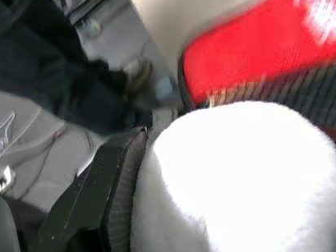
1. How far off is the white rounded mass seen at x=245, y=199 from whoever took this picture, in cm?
6.8 centimetres
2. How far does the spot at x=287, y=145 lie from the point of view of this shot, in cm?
7.3 centimetres
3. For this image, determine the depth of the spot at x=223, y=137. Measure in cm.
8.0 centimetres
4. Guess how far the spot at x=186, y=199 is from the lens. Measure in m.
0.072 metres
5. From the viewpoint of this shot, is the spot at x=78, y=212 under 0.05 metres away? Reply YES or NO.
NO
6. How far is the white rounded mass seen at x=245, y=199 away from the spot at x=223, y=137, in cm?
1.7 centimetres
